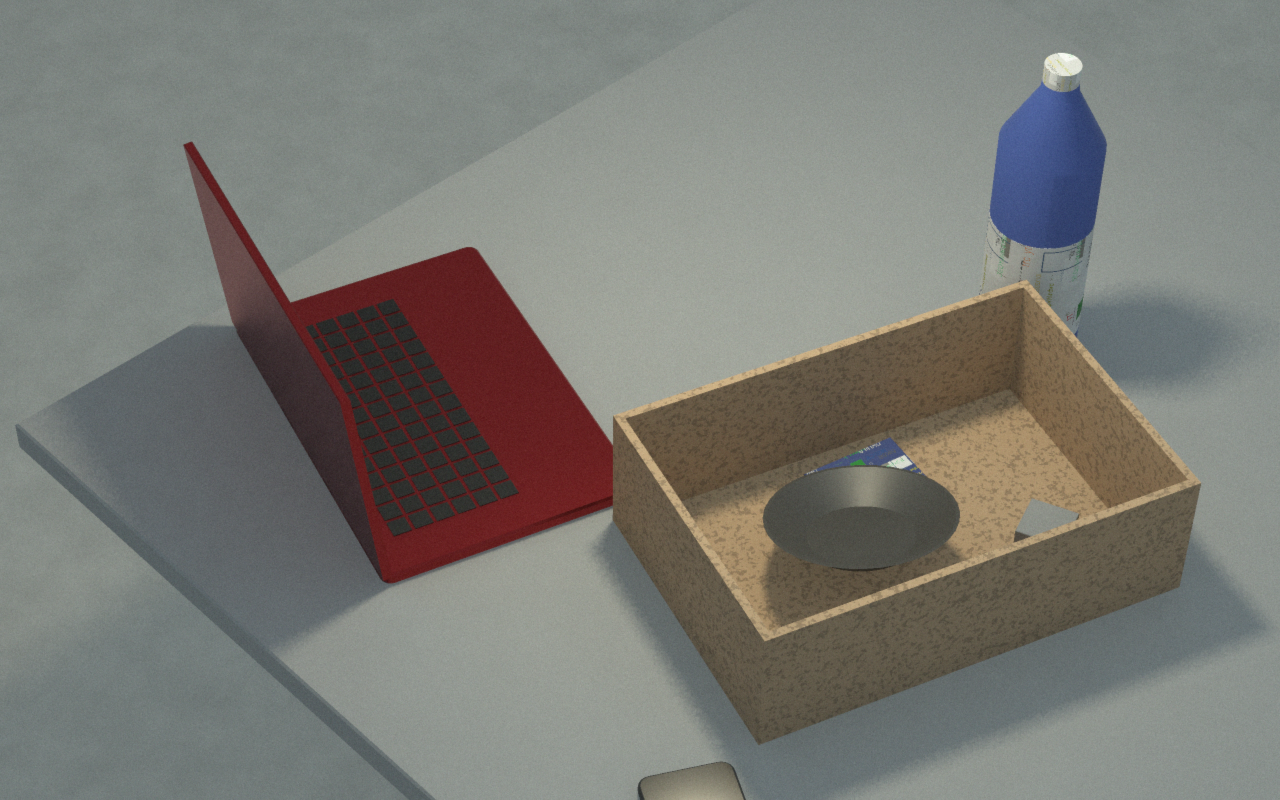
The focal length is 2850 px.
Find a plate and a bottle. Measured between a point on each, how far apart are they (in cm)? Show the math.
Plate: at (861, 517), depth ≈ 228.6 cm
Bottle: at (1046, 193), depth ≈ 230.8 cm
Difference across the image ≈ 30.2 cm
Depth difference = 230.8 - 228.6 = 2.2 cm
Straight-line distance = sqrt(difference across the image^2 + depth difference^2) = sqrt(30.2^2 + 2.2^2) = 30.3 cm
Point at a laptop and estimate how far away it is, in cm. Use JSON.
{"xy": [419, 400], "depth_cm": 241.7}
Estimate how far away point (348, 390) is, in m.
2.425
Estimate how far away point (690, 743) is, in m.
2.171
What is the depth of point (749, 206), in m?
2.623
